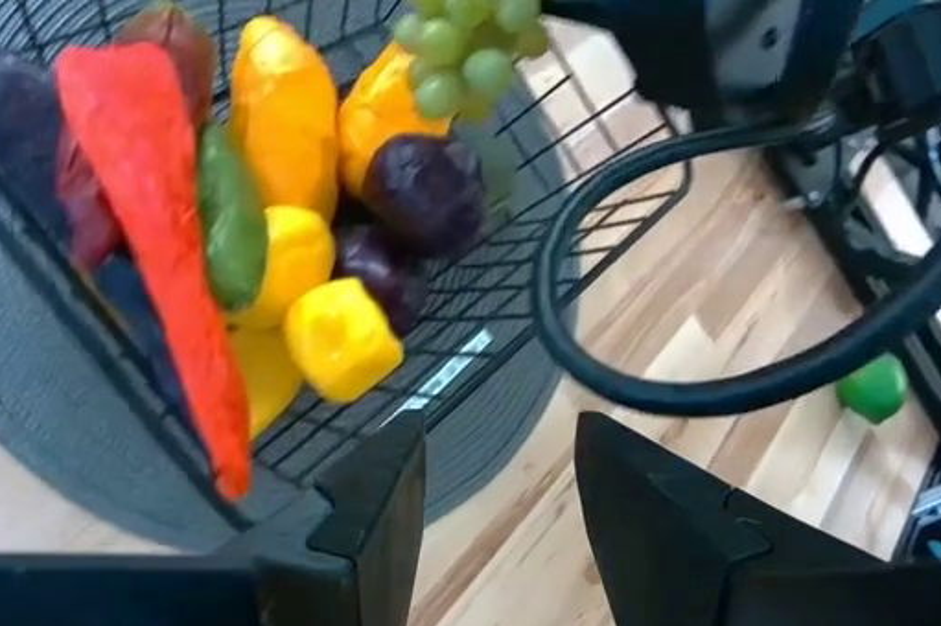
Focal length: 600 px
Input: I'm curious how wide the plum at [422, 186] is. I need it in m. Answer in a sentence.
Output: My estimate is 0.059 m.
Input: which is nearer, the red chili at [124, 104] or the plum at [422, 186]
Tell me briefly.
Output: Should be the red chili.
